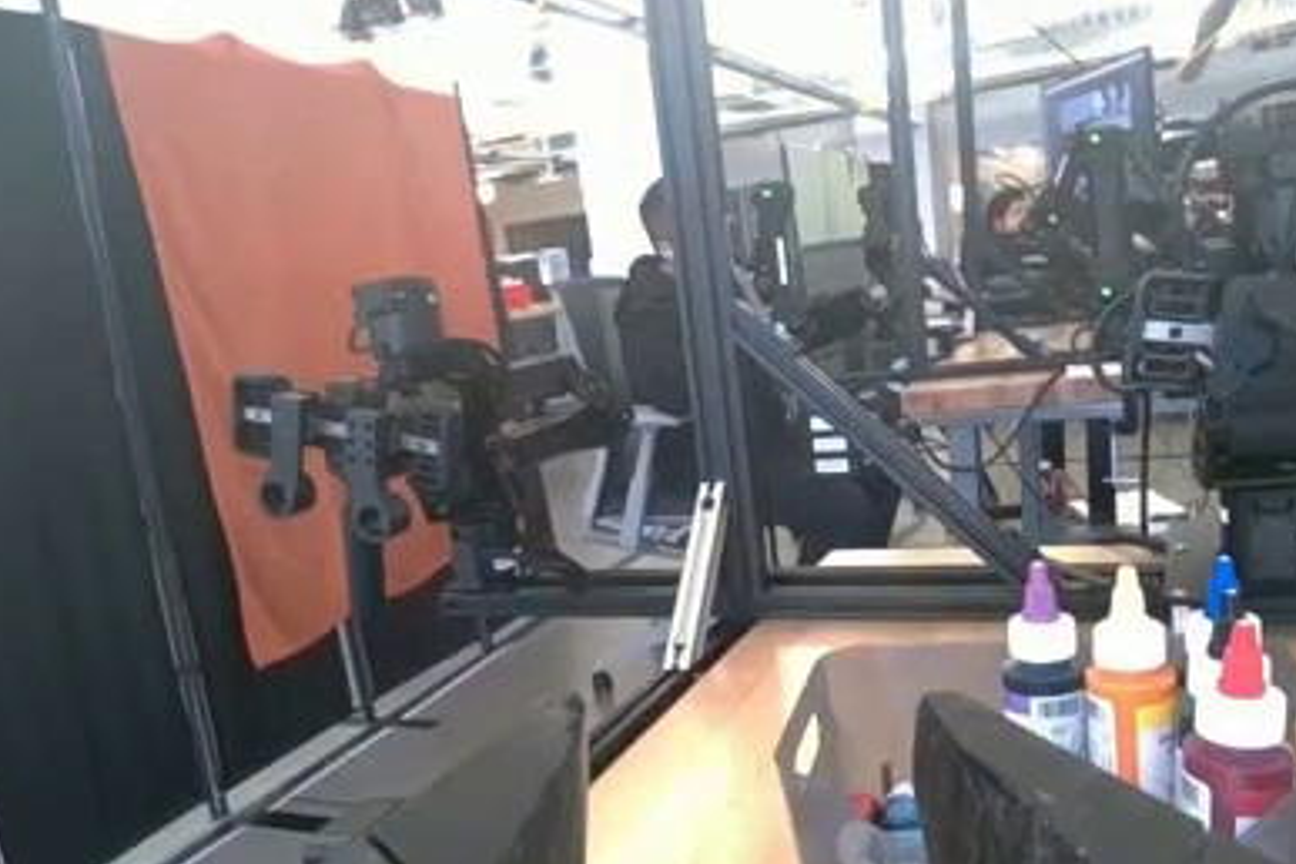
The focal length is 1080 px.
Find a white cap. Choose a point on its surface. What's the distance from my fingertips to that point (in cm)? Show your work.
Where the fingertips would meet: at (775, 748), depth: about 10.9 cm
White cap: at (1130, 644), depth: about 41.7 cm
Ahead = object depth - fingertip depth = 41.7 - 10.9 = 30.8 cm
Right of the fingertips: about 16.9 cm
Down from the fingertips: about 1.2 cm
Straight-line distance = sqrt(ahead^2 + right^2 + down^2) = sqrt(30.8^2 + 16.9^2 + 1.2^2) = 35.2 cm
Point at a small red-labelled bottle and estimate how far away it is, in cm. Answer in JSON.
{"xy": [1234, 755], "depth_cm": 34.6}
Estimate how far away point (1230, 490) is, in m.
0.678
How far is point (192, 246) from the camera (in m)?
2.220
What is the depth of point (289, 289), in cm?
243.7
